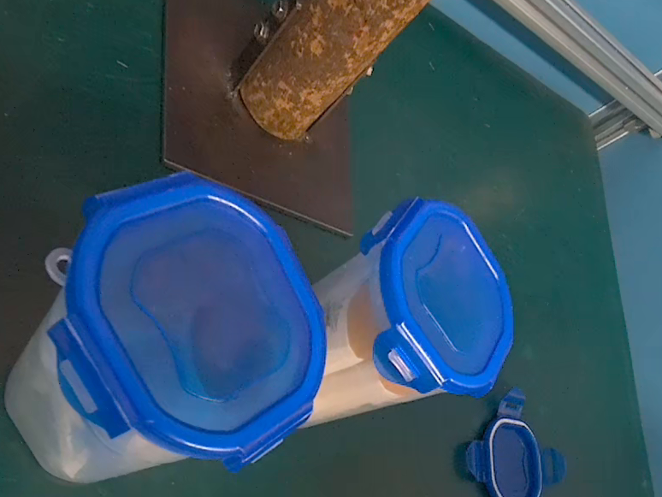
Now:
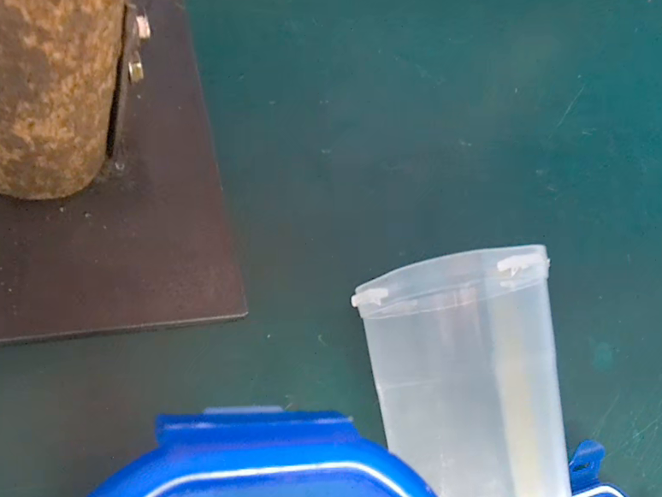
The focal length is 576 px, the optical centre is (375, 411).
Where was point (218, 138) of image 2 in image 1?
[349, 145]
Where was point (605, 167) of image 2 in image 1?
[539, 248]
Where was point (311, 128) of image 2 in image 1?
[392, 160]
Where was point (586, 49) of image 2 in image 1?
[535, 182]
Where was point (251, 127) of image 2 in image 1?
[365, 147]
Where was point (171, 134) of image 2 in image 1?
[330, 133]
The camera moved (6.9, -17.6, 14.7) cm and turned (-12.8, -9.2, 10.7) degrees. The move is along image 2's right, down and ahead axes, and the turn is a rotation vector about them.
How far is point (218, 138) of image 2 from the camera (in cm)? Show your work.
Match in image 1: (349, 145)
Lens distortion: small, but non-square pixels can throw off triangulation
Depth ≈ 24.4 cm
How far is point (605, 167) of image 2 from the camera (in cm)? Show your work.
Match in image 1: (539, 248)
Lens distortion: small, but non-square pixels can throw off triangulation
Depth ≈ 37.1 cm
